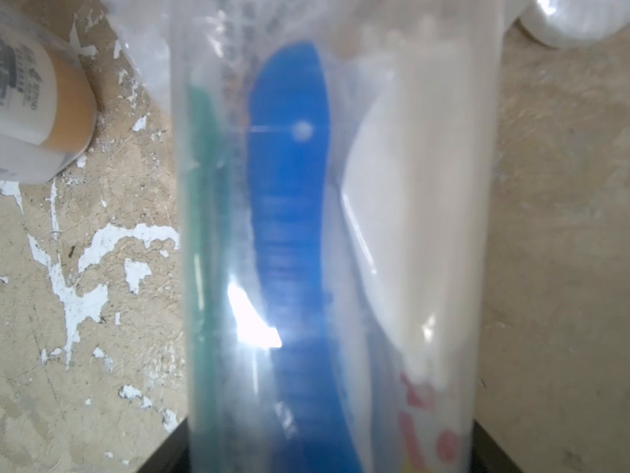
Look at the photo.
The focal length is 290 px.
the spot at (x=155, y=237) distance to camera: 147 mm
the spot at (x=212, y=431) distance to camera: 75 mm
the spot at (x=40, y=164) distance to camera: 146 mm
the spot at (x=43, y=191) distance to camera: 166 mm
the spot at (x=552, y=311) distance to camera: 104 mm
